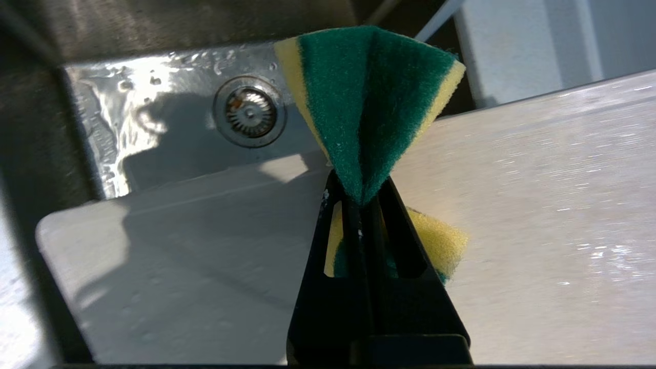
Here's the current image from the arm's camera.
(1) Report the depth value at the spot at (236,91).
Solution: I'd say 54.5 centimeters.
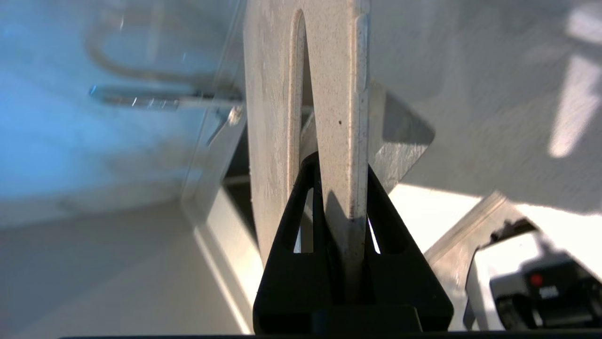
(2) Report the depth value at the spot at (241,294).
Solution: I'd say 82.1 centimeters.
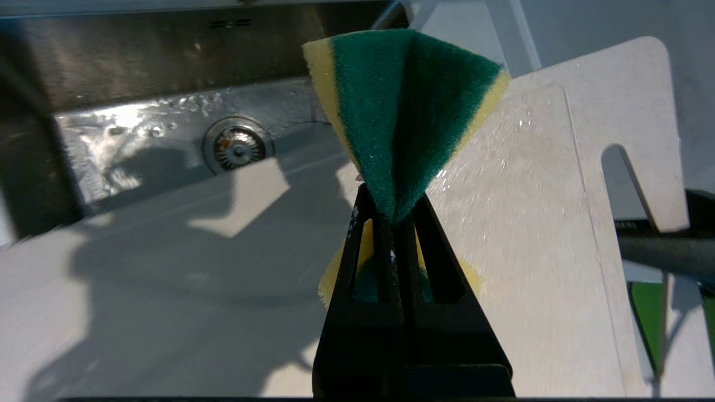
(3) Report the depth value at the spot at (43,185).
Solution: I'd say 45.4 centimeters.
